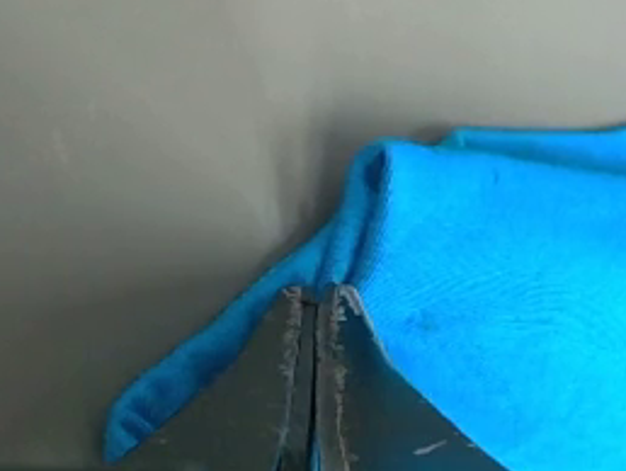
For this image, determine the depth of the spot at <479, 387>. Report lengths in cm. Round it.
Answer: Around 17 cm.
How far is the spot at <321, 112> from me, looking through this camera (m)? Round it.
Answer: Around 0.15 m.
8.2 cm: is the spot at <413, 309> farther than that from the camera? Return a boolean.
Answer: True
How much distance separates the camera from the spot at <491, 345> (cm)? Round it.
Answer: Around 17 cm.
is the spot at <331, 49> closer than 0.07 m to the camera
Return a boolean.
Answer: False
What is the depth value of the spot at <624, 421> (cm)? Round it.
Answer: Around 20 cm.
